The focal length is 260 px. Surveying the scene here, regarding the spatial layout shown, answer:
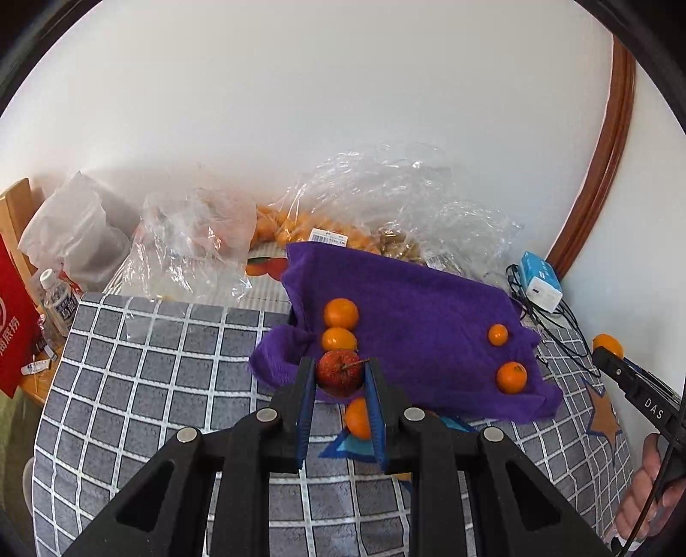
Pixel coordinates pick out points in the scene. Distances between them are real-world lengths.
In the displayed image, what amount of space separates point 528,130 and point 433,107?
22.4 centimetres

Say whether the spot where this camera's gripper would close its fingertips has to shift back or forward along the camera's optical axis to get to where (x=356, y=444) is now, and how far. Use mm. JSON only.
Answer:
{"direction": "forward", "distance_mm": 78}

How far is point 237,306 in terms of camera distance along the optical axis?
0.295 metres

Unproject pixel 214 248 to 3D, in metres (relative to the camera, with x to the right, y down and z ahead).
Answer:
(-0.154, -0.060, 0.297)

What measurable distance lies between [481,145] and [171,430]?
614 mm

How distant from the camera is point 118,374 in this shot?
191mm

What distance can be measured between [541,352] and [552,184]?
404 millimetres

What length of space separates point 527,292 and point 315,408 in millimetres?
482

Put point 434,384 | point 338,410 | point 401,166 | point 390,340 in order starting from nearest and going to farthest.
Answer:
point 338,410 → point 434,384 → point 390,340 → point 401,166

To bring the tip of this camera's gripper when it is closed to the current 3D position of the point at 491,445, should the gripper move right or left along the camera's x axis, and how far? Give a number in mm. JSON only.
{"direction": "right", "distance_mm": 43}

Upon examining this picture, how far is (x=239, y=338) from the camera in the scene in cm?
26.1

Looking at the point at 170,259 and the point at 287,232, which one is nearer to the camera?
the point at 170,259

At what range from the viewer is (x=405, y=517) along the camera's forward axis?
15.9cm

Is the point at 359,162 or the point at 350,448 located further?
the point at 359,162

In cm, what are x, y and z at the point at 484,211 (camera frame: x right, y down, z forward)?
(25.4, -14.9, 39.2)

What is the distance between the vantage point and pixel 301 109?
1.111ft

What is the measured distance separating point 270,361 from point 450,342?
0.739 feet

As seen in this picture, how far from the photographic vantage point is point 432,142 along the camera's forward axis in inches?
15.10

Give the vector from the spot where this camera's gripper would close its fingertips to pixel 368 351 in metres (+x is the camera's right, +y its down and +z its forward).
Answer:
(0.033, 0.024, 0.152)

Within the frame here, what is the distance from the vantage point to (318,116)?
0.349 m

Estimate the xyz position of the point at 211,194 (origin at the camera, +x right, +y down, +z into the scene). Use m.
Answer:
(-0.192, -0.155, 0.343)

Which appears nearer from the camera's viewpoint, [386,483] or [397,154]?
[386,483]

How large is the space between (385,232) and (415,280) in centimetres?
10.4

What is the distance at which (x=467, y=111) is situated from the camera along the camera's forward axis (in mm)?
340

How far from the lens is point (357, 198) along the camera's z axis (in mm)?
403

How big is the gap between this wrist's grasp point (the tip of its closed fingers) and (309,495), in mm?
131

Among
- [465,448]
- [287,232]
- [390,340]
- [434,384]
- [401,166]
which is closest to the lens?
[465,448]
